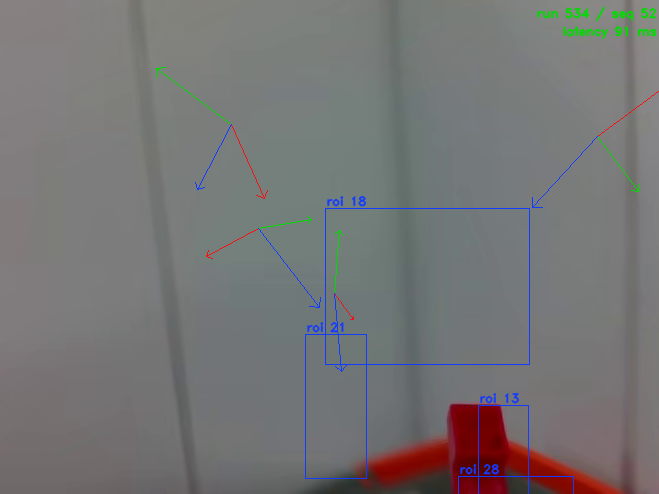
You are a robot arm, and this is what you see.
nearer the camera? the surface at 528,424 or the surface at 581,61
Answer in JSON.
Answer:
{"answer": "surface at 581,61"}
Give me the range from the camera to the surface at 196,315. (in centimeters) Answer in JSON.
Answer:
{"answer_cm": 55.5}
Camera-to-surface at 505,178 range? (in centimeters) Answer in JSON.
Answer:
{"answer_cm": 54.4}
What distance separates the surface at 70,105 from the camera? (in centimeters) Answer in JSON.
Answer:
{"answer_cm": 49.2}
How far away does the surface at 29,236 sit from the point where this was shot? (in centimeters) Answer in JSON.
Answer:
{"answer_cm": 50.2}
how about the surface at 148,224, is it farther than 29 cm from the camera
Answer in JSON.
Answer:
{"answer": true}
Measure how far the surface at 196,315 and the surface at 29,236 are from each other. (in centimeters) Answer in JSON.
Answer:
{"answer_cm": 14.8}
